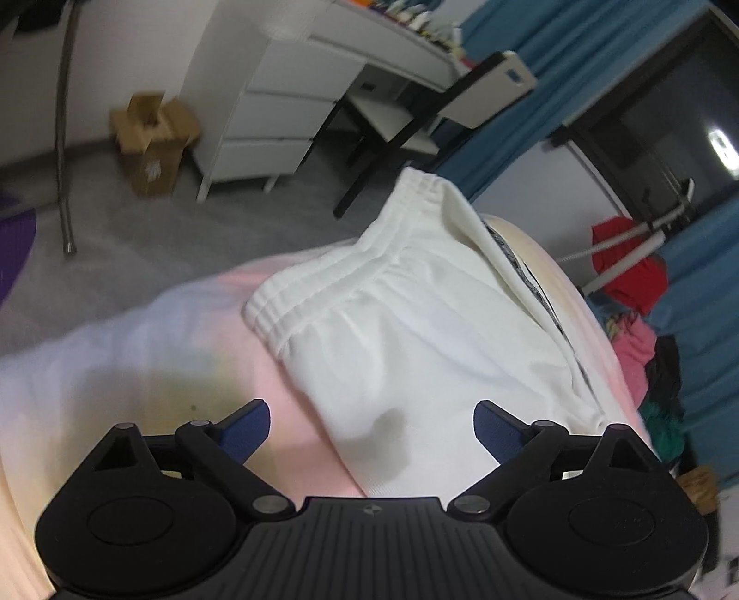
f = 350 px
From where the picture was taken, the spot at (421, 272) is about 0.35 metres away.
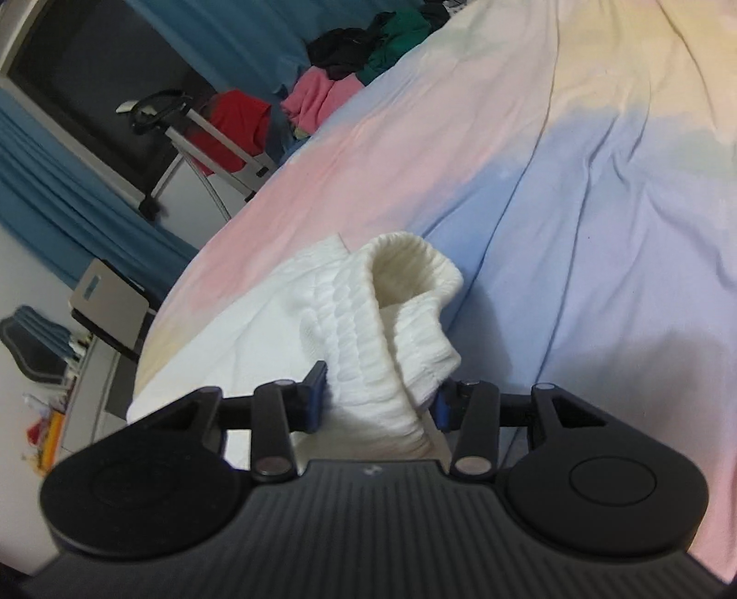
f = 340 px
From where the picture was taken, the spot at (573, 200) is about 0.19 metres away.
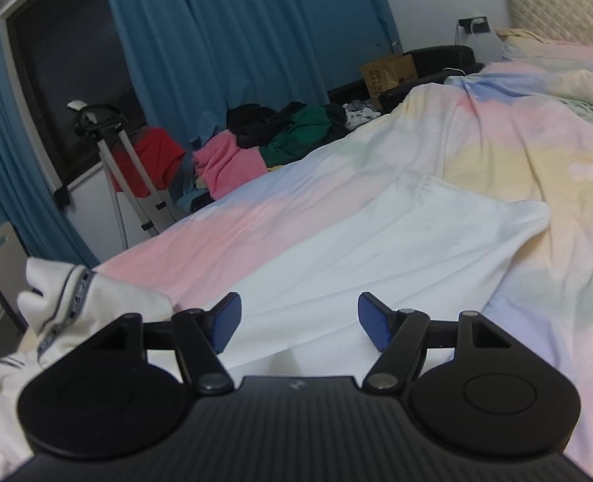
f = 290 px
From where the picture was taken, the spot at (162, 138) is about 1.16 metres away.
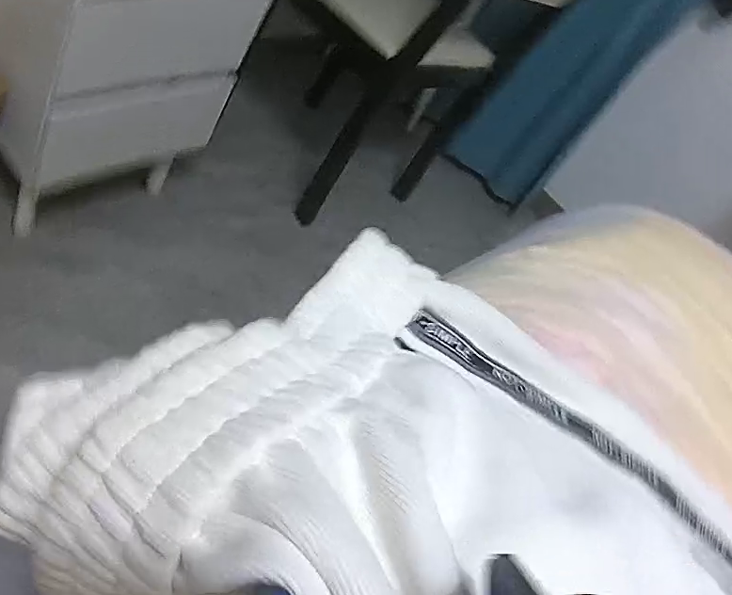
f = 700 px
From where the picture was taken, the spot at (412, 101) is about 2.01 metres away.
